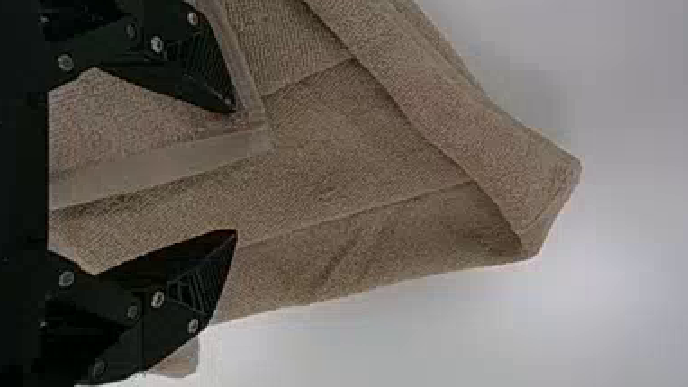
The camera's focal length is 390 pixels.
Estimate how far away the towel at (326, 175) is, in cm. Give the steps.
Physical span ~ 21.4 cm
Edges: (252, 314), (417, 8)
Span in the image = sqrt((417 - 252)**2 + (314 - 8)**2) = 348 px
Distance from the camera = focal length * physical span / span in the image = 390 * 21.4 / 348 = 24.0 cm
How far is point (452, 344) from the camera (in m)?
0.31
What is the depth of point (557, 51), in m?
0.28
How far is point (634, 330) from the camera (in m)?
0.35
